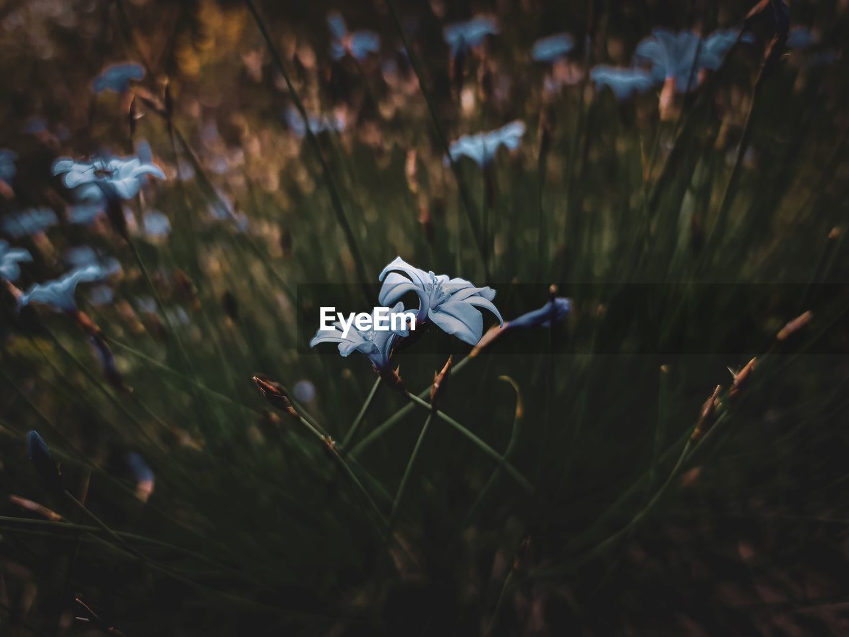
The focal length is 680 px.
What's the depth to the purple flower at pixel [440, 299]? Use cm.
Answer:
13.3
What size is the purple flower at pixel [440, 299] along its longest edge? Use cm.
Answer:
2.5
